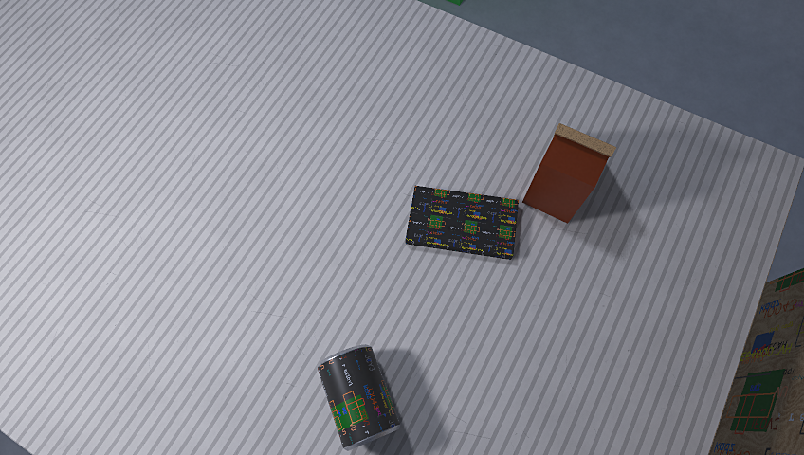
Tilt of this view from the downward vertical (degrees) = 21
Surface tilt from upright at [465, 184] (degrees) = 90
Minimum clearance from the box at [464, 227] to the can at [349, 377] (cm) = 15.9
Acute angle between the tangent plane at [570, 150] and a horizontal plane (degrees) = 0
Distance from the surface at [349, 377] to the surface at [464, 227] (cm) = 26.5
